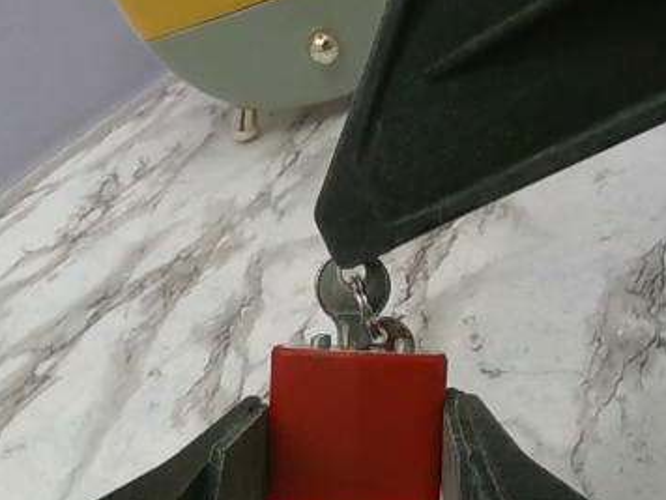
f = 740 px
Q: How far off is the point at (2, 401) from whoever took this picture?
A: 40.8 cm.
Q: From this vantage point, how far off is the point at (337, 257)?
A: 13.4 cm.
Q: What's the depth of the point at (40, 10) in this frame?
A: 65.8 cm.
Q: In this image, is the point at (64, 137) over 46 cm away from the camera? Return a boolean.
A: True
